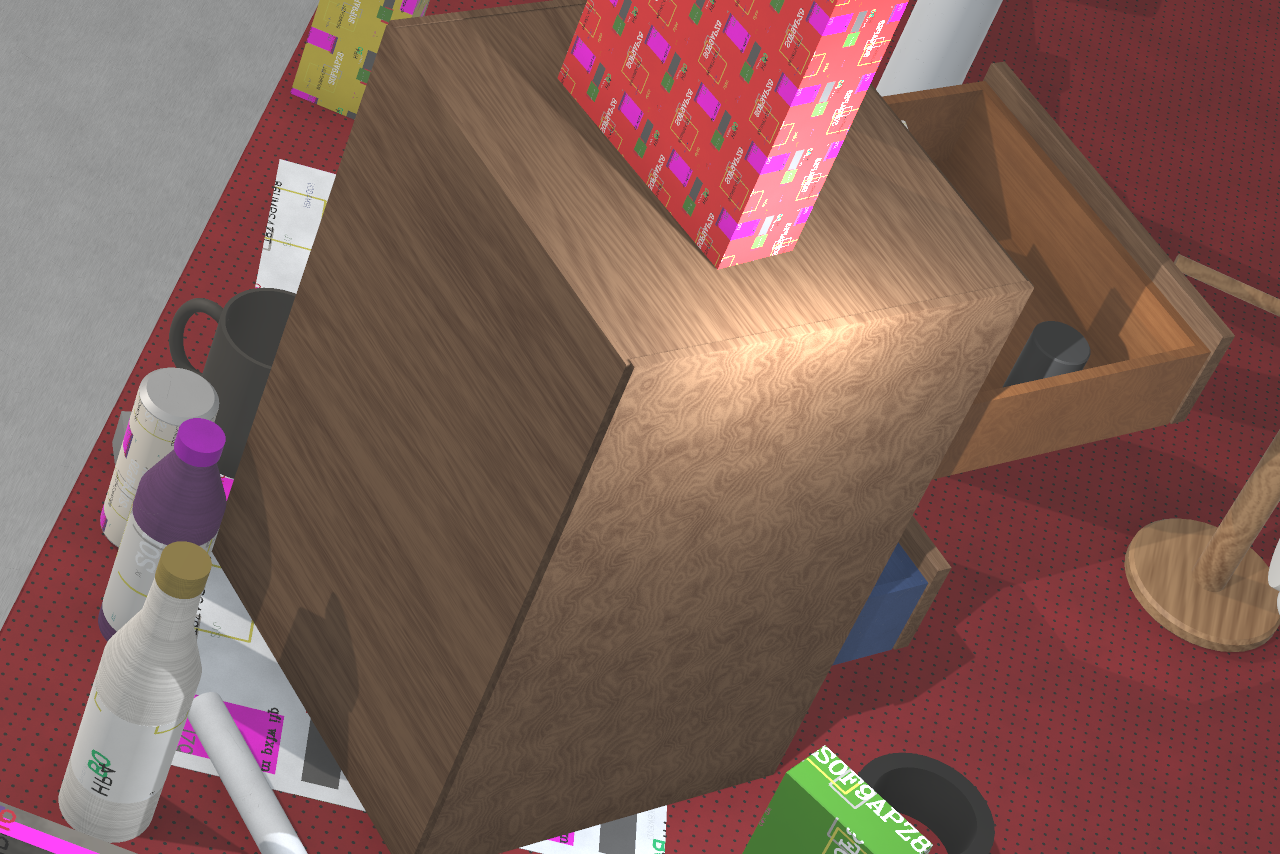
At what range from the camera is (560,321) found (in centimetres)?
190.4

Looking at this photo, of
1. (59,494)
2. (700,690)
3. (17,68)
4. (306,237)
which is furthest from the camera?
(17,68)

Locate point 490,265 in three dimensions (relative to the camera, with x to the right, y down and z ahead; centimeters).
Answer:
(-8.6, -9.3, 195.4)

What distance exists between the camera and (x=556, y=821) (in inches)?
87.02

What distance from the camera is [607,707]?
213.1cm

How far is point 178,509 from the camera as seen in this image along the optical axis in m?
2.134

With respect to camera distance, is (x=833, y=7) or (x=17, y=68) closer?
(x=833, y=7)

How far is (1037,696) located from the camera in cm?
246.2

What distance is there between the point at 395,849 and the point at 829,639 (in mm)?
313

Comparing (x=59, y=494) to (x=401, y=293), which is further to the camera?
(x=59, y=494)

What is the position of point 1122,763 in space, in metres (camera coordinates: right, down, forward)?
(0.346, 0.241, 2.441)

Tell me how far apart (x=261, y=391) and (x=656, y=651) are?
1.209ft

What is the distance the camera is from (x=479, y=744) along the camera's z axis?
2.081 meters

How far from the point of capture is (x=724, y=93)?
74.71 inches

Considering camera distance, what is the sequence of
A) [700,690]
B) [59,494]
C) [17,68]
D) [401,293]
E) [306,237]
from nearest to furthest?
[401,293]
[700,690]
[306,237]
[59,494]
[17,68]

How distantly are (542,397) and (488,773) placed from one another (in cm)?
29.7

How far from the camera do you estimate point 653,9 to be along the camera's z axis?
6.333 feet

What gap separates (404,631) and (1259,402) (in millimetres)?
952

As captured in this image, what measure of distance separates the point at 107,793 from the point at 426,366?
33.0 centimetres

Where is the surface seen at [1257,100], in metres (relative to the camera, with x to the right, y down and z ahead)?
(0.563, -0.297, 3.101)

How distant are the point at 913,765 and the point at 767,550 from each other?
11.33 inches

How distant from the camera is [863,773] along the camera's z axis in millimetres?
2286

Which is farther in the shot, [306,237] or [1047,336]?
[306,237]
